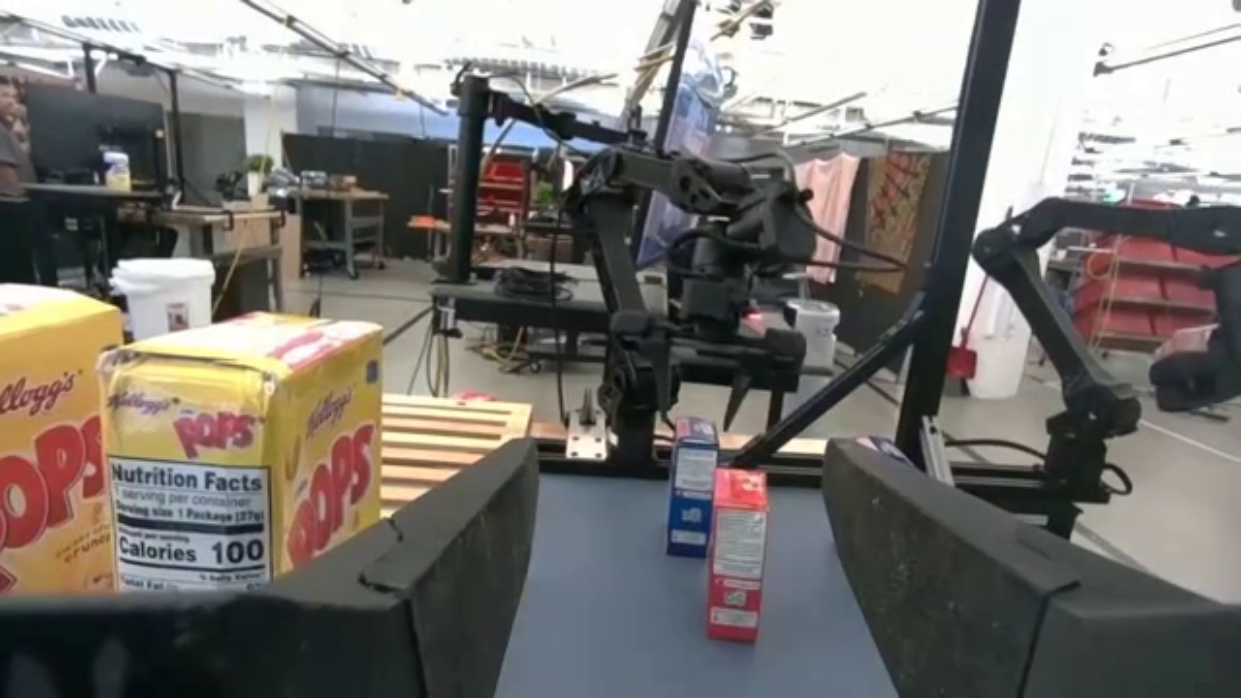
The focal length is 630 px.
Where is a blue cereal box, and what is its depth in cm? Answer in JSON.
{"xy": [695, 444], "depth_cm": 58.6}
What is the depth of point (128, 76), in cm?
457.9
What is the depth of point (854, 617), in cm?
54.2
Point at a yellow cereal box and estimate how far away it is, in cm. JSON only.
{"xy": [243, 396], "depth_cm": 13.8}
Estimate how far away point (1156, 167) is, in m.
4.500
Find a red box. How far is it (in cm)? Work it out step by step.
Pixel: (739, 520)
Endpoints: (729, 638), (743, 470)
Size in pixels = √((743 − 729)² + (638 − 470)²) = 169 px
True size ≈ 13.2 cm
Distance from the camera = focal length × true size / size in pixels = 630 × 13.2 / 169 = 49.2 cm
